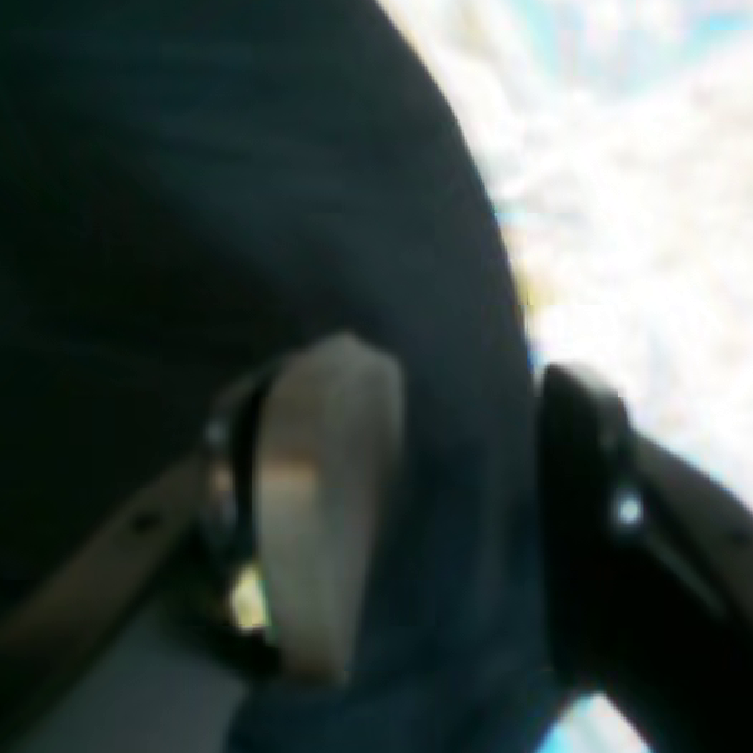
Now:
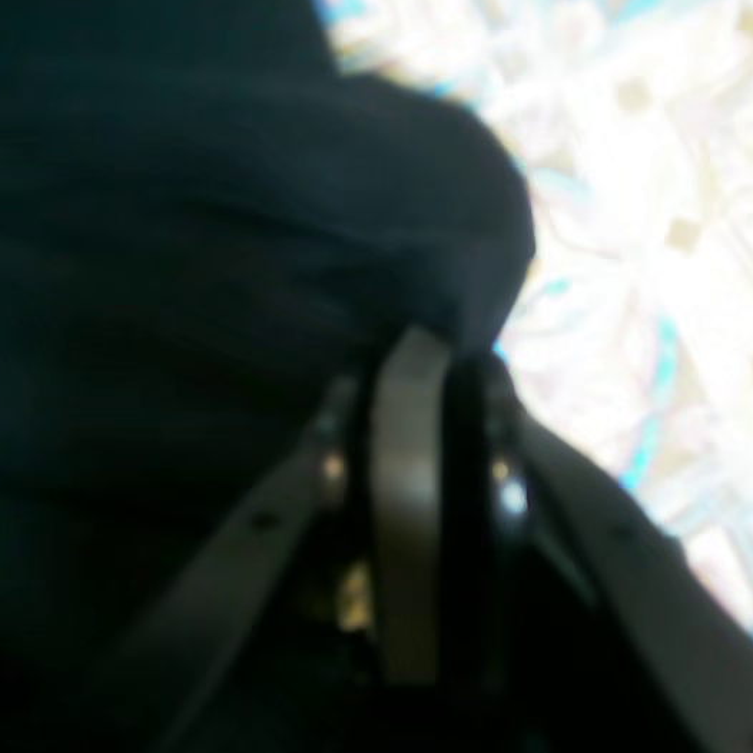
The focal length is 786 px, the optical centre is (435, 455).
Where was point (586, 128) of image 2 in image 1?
[591, 137]
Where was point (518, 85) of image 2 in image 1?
[540, 106]
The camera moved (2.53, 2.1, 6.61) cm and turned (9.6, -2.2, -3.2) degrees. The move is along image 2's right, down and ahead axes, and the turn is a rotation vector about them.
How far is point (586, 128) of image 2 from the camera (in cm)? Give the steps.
Match in image 1: (591, 137)
Lens distortion: small
Without the rotation = (591, 137) rotated by (-9.6, 2.2, 3.2) degrees = (627, 289)
Shift in y = 289 - 128 = 161 px
Pixels from centre = 289 - 455 = -166 px
Depth = (focal length · move down - pixels from centre · move ahead) / shift = (786 · 2.1 - (-166) · 6.61) / 161 = (1650.6 - (-1097.26)) / 161 = 2747.86 / 161 = 17.1 cm
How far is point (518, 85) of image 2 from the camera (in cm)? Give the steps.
Match in image 1: (540, 106)
Lens distortion: small
Without the rotation = (540, 106) rotated by (-9.6, 2.2, 3.2) degrees = (579, 259)
Shift in y = 259 - 85 = 174 px
Pixels from centre = 259 - 455 = -196 px
Depth = (focal length · move down - pixels from centre · move ahead) / shift = (786 · 2.1 - (-196) · 6.61) / 174 = (1650.6 - (-1295.56)) / 174 = 2946.16 / 174 = 16.9 cm
